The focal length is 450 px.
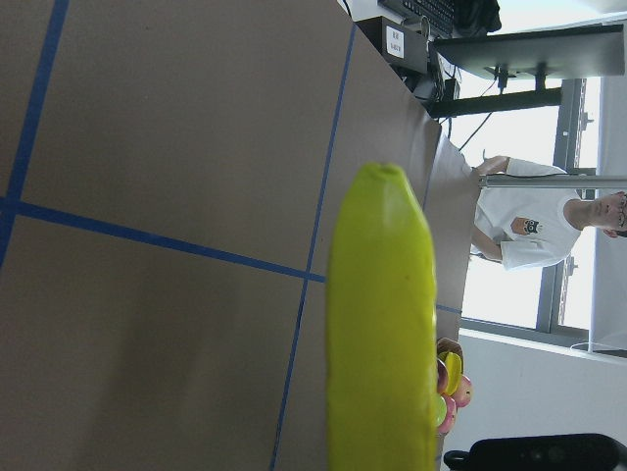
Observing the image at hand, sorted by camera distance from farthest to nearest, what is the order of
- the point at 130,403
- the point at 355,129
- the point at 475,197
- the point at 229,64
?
the point at 475,197 → the point at 355,129 → the point at 229,64 → the point at 130,403

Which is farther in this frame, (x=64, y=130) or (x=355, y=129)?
(x=355, y=129)

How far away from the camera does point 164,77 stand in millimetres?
433

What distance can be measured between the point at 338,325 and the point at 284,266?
48.0 centimetres

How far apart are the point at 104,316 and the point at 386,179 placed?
35.0 cm

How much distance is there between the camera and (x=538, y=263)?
2105 millimetres

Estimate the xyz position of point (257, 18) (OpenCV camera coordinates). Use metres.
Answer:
(-0.065, -0.255, 0.528)

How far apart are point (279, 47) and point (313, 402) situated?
505mm

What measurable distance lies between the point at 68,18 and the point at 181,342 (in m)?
0.31

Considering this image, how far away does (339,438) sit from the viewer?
13.1 centimetres

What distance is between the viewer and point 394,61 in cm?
92.4

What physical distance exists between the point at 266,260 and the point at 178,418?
207 millimetres

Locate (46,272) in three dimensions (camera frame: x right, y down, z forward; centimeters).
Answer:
(-21.1, 2.8, 36.0)

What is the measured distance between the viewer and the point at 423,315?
5.39 inches

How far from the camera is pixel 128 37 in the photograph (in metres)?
0.40

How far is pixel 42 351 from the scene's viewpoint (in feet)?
1.19

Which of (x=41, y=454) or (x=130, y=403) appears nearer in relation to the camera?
(x=41, y=454)

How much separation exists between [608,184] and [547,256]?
3.273 ft

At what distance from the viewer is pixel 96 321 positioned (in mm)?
397

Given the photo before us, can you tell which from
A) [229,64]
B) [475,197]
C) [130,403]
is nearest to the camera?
[130,403]

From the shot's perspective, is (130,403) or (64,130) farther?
(130,403)

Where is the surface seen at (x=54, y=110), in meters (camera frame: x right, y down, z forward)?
(-0.202, -0.099, 0.355)

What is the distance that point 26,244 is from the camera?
346mm
